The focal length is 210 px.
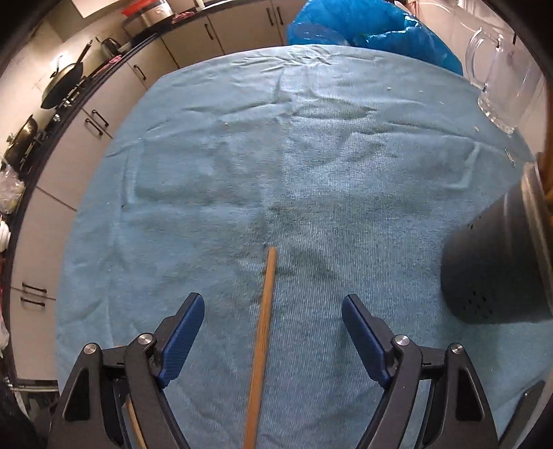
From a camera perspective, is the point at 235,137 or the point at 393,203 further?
the point at 235,137

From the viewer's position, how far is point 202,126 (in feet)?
0.66

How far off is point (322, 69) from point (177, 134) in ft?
0.65

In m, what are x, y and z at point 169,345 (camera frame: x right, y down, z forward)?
(-0.041, 0.042, 0.069)

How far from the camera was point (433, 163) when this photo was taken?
0.443 ft

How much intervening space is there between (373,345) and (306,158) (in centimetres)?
13.9

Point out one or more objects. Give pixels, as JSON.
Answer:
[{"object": "dark perforated utensil holder", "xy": [490, 269]}, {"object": "clear glass mug", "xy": [500, 79]}, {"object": "blue plastic bag", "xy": [363, 27]}]

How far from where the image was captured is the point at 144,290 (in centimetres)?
15.0

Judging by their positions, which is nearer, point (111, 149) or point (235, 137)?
point (235, 137)

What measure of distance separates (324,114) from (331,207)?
101 millimetres

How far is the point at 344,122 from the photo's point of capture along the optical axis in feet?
0.54

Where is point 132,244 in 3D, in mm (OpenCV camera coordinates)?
(-131, 4, 168)

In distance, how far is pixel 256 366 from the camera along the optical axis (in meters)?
0.11

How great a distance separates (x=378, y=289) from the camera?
0.12 metres

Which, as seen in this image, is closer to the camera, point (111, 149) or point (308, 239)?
point (308, 239)

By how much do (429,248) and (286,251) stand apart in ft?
0.33

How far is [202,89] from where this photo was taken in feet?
0.77

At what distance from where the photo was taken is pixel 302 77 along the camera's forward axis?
0.656 ft
